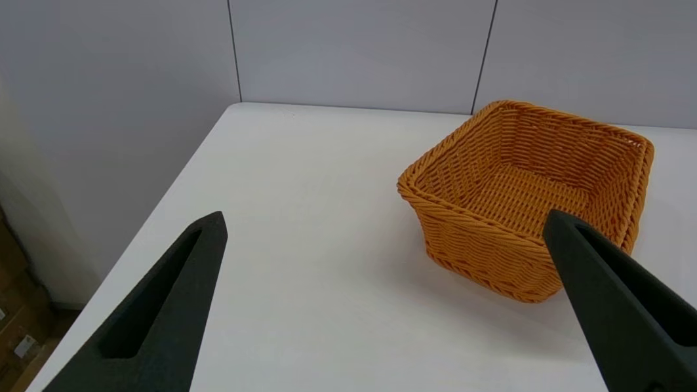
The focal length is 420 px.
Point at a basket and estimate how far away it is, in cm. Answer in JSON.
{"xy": [530, 159], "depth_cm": 56.6}
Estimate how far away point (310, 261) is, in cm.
42.2
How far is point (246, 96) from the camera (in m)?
0.702
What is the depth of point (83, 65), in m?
0.676
